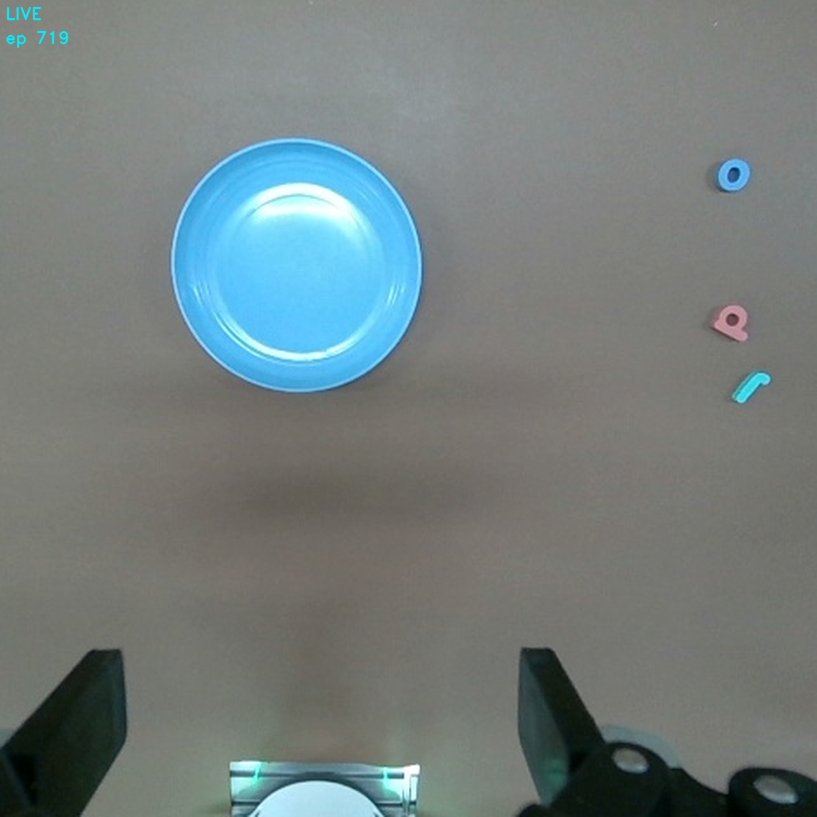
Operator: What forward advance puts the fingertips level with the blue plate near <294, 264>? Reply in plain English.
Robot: About 394 millimeters, forward only.
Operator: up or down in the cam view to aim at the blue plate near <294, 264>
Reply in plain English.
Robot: Up, as the camera sees it.
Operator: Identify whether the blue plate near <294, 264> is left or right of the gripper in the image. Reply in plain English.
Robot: Looks like left.
